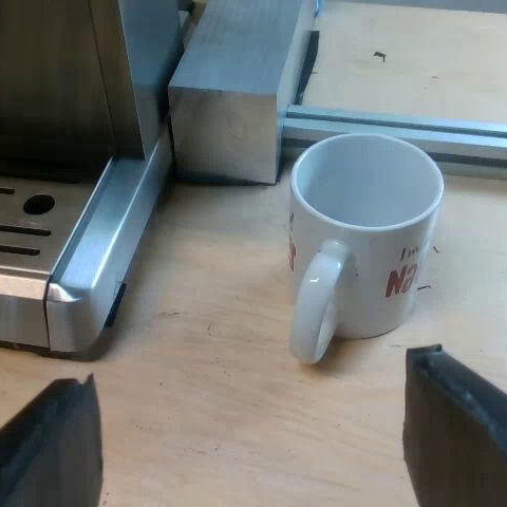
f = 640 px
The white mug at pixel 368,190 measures 0.076 metres across.
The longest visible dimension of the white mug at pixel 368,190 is 0.120 metres.
